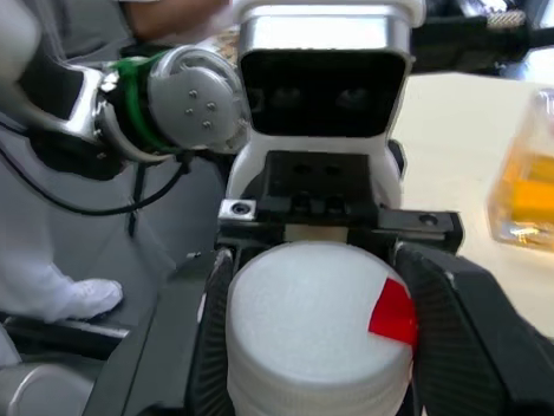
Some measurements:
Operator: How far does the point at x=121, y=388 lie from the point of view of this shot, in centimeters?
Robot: ~5.8 cm.
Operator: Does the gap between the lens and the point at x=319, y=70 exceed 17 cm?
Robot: No.
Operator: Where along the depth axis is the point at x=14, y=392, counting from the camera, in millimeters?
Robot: ~363 mm.
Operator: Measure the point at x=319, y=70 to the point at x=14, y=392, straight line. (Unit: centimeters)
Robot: ~38.4 cm.
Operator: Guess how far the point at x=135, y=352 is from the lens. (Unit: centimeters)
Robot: ~6.2 cm.
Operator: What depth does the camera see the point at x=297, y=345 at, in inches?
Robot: ~3.0 in.
